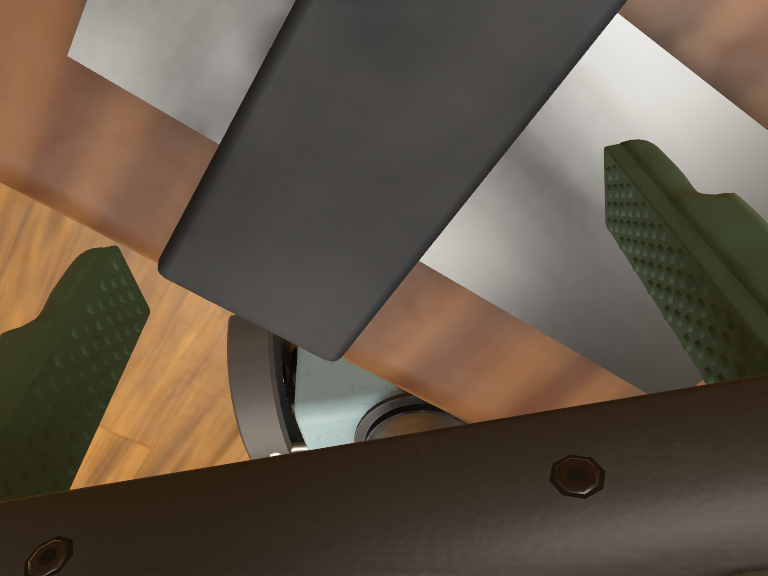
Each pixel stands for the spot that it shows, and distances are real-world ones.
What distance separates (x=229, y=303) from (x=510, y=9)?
0.106 metres

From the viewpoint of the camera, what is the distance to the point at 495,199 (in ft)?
0.801

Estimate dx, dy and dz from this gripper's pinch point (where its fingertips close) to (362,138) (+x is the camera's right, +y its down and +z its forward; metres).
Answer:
(0.000, -0.023, 0.005)

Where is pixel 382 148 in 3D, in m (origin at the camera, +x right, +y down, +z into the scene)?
(0.000, -0.034, 0.159)

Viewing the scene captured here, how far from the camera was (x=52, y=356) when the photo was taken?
4.71 inches

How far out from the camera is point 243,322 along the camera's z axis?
983 millimetres

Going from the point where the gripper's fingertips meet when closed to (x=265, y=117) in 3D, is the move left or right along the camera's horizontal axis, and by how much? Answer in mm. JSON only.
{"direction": "left", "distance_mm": 23}

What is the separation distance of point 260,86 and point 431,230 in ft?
0.180

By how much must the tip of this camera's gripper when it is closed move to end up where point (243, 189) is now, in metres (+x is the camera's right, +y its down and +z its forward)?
(-0.030, -0.012, 0.014)

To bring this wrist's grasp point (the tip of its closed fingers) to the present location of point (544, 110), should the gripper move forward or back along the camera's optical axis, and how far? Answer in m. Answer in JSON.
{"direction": "forward", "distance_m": 0.073}

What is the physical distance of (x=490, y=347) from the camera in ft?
1.032

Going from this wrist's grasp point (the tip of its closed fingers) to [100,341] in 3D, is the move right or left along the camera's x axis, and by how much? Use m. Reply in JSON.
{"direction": "left", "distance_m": 0.053}

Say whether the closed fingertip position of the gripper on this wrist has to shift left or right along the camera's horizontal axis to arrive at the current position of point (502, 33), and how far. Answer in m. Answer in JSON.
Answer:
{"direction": "right", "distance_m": 0.031}

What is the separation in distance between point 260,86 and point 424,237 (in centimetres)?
5.5

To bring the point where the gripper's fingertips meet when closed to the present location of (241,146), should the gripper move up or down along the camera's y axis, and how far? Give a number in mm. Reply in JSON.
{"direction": "up", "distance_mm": 22}

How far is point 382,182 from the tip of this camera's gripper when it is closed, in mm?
18

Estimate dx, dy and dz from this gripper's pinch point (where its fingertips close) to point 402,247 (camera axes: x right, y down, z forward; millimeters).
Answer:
(10, 2, 21)

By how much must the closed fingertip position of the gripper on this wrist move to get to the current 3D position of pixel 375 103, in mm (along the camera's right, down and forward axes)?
(3, -30, 0)

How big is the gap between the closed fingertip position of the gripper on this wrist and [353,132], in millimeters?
25

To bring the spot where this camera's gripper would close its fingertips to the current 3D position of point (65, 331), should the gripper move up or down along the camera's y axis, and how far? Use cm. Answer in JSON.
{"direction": "down", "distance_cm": 2.1}
